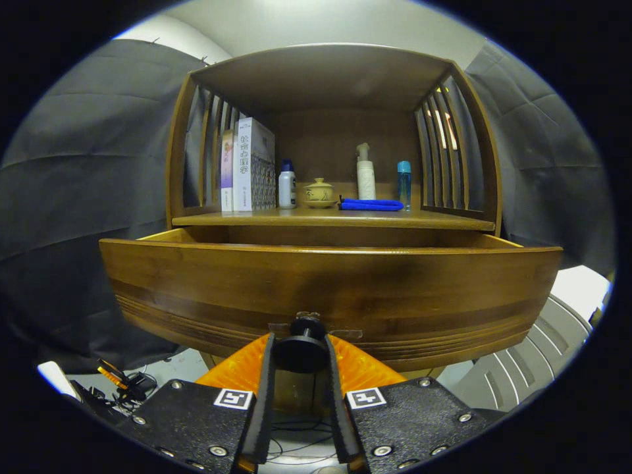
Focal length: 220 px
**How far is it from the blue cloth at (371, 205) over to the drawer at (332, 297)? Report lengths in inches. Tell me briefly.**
It comes to 13.3 inches.

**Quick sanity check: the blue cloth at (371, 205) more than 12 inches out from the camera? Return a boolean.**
true

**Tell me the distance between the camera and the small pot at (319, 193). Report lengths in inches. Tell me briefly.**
Approximately 19.5 inches.

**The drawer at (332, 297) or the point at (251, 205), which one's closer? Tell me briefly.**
It looks like the drawer at (332, 297) is nearer.

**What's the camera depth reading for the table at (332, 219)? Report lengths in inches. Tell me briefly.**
The depth is 10.9 inches.

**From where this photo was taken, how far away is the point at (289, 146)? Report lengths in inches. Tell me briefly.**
The camera is 23.5 inches from the point at (289, 146).

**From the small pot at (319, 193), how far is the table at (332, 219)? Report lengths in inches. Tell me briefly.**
Looks like 9.3 inches.

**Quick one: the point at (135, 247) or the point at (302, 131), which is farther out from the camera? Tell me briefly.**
Probably the point at (302, 131).

